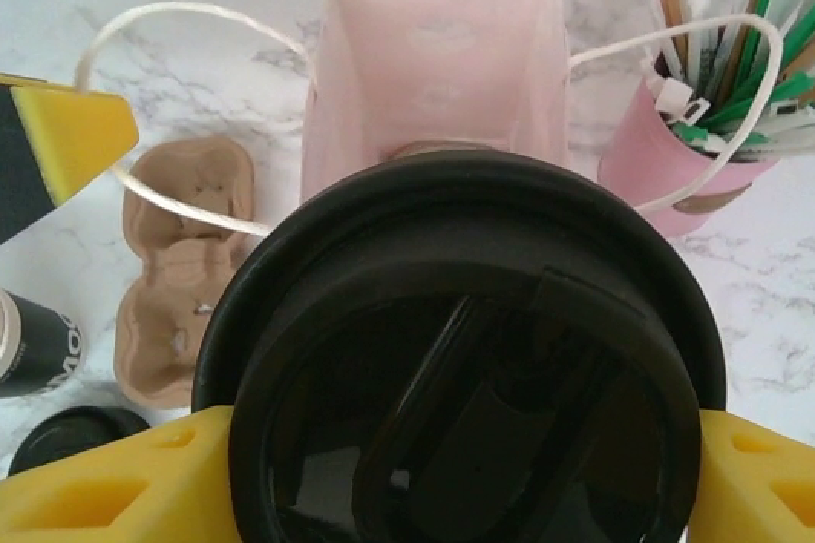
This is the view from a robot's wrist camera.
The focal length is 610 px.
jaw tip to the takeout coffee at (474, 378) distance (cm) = 1.8
